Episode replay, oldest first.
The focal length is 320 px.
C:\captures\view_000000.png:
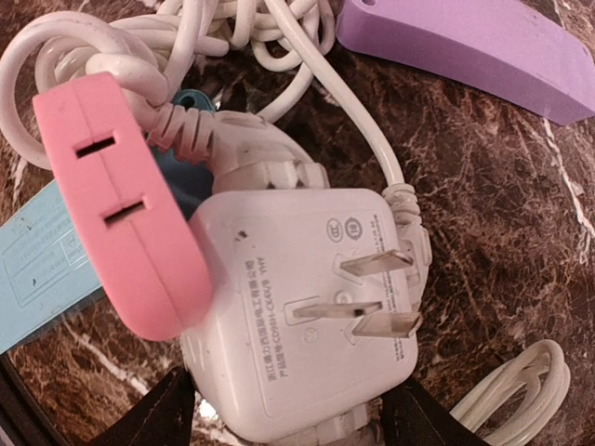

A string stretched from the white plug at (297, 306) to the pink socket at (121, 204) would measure 0.04 meters.
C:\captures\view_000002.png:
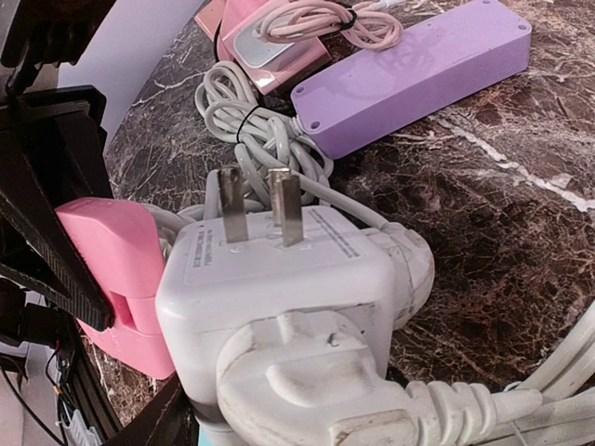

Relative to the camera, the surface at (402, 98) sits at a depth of 0.16 meters.
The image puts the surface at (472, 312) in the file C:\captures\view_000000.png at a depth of 0.13 meters.
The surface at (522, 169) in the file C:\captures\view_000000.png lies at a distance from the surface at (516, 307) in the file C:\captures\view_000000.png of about 0.07 meters.
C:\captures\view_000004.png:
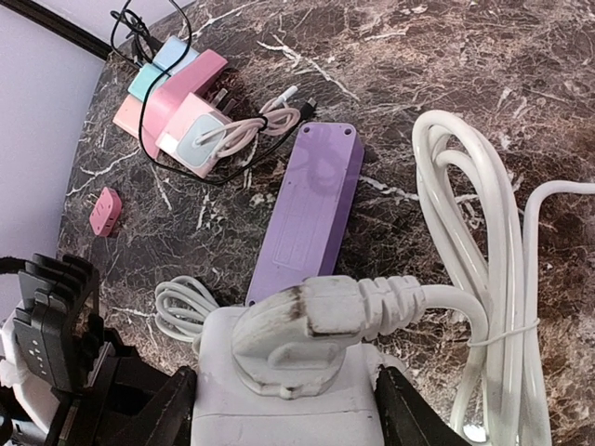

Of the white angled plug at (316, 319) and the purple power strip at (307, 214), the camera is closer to the white angled plug.
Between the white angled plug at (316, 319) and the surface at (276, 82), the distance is 0.30 meters.
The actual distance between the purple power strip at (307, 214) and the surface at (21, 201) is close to 0.60 meters.
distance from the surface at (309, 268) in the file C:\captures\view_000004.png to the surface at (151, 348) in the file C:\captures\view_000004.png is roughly 0.25 meters
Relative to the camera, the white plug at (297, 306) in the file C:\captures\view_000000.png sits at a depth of 0.06 meters.
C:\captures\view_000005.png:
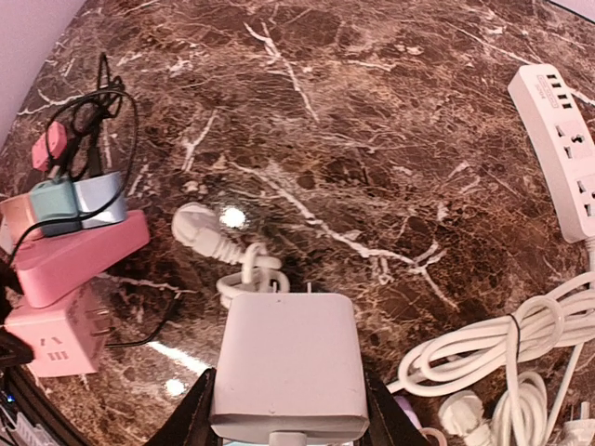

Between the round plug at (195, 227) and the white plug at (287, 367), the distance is 0.15 meters.
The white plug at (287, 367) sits 0.08 meters from the camera.
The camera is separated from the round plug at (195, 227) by 0.21 meters.
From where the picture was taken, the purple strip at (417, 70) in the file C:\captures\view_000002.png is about 0.15 meters away.
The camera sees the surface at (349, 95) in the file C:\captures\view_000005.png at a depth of 0.27 meters.
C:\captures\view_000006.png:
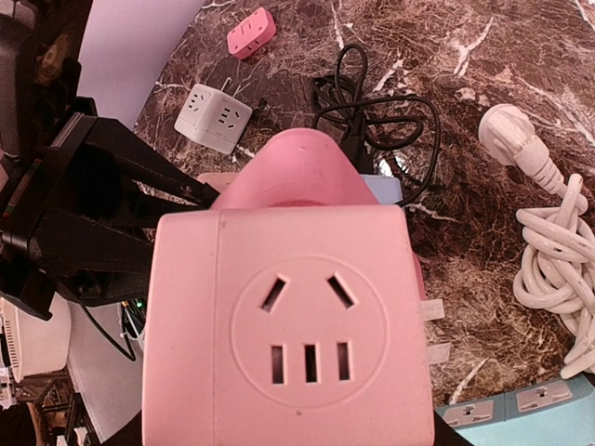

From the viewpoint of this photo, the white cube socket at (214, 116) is 0.30 meters away.
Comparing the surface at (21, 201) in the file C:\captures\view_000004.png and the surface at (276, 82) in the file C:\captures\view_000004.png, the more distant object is the surface at (21, 201) in the file C:\captures\view_000004.png.
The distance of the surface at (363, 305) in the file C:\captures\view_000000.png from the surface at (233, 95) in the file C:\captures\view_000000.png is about 0.11 meters.
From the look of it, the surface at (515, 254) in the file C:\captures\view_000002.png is 0.13 meters from the camera.
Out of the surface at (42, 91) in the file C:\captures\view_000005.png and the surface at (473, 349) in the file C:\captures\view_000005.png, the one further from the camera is the surface at (42, 91) in the file C:\captures\view_000005.png.
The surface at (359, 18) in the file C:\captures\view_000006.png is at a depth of 0.27 meters.
